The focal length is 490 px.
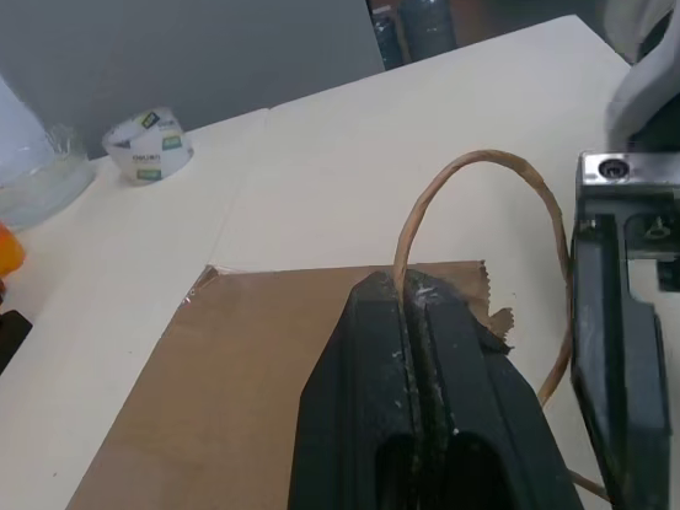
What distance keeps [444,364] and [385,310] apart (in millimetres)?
15

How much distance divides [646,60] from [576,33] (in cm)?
45.6

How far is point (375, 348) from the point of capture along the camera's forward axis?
68mm

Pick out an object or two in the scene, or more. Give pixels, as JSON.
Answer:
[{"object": "brown paper bag", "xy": [235, 387]}]

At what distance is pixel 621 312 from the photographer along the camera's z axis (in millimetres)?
101

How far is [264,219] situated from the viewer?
432 millimetres

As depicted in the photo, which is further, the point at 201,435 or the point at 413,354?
the point at 201,435

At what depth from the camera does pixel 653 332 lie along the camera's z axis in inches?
3.81

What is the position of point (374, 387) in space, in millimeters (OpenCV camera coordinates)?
(5, 17, 62)

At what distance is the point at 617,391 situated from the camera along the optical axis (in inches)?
3.56

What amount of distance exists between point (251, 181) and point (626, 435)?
449mm

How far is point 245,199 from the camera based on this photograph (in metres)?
0.473

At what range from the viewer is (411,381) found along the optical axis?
2.57 inches

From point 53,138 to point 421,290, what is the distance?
73.3 cm

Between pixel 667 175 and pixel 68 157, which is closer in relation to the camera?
pixel 667 175

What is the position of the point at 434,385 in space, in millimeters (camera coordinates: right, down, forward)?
(12, 17, 63)

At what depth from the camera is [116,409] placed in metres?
0.318

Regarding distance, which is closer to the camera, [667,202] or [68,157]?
[667,202]
